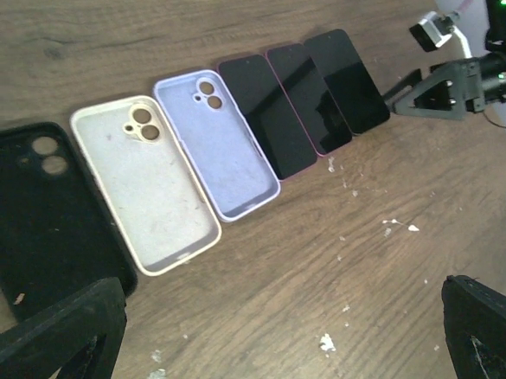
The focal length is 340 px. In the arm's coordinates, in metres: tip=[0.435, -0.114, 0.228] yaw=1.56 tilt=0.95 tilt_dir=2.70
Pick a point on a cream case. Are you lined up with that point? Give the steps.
Cream case: at (143, 185)
Going straight down, the gripper lands at: (148, 309)
Error right in the picture ≈ -0.019 m
Error up in the picture ≈ 0.100 m
Picture right, in the arm's axes = (cos(yaw), sin(yaw)) = (cos(1.56), sin(1.56)) = (0.011, 1.000)
Picture up, in the arm's axes = (-sin(yaw), cos(yaw)) = (-1.000, 0.011)
Move = error right · picture right + error up · picture up = -0.019 · (0.011, 1.000) + 0.100 · (-1.000, 0.011) = (-0.100, -0.018) m
Target = tip + move = (0.435, -0.114) + (-0.100, -0.018) = (0.335, -0.132) m
Distance to move = √((-0.100)² + (-0.018)²) = 0.102 m
Lined up (within 0.02 m)? 0.102 ≥ 0.02, so no
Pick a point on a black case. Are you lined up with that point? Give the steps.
Black case: at (48, 215)
Going straight down, the gripper lands at: (148, 309)
Error right in the picture ≈ -0.082 m
Error up in the picture ≈ 0.065 m
Picture right, in the arm's axes = (cos(yaw), sin(yaw)) = (cos(1.56), sin(1.56)) = (0.011, 1.000)
Picture up, in the arm's axes = (-sin(yaw), cos(yaw)) = (-1.000, 0.011)
Move = error right · picture right + error up · picture up = -0.082 · (0.011, 1.000) + 0.065 · (-1.000, 0.011) = (-0.066, -0.081) m
Target = tip + move = (0.435, -0.114) + (-0.066, -0.081) = (0.369, -0.195) m
Distance to move = √((-0.066)² + (-0.081)²) = 0.104 m
Lined up (within 0.02 m)? 0.104 ≥ 0.02, so no
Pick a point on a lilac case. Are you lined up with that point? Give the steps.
Lilac case: at (217, 146)
Going straight down, the gripper lands at: (148, 309)
Error right in the picture ≈ 0.045 m
Error up in the picture ≈ 0.152 m
Picture right, in the arm's axes = (cos(yaw), sin(yaw)) = (cos(1.56), sin(1.56)) = (0.011, 1.000)
Picture up, in the arm's axes = (-sin(yaw), cos(yaw)) = (-1.000, 0.011)
Move = error right · picture right + error up · picture up = 0.045 · (0.011, 1.000) + 0.152 · (-1.000, 0.011) = (-0.152, 0.047) m
Target = tip + move = (0.435, -0.114) + (-0.152, 0.047) = (0.283, -0.067) m
Distance to move = √((-0.152)² + 0.047²) = 0.159 m
Lined up (within 0.02 m)? 0.159 ≥ 0.02, so no
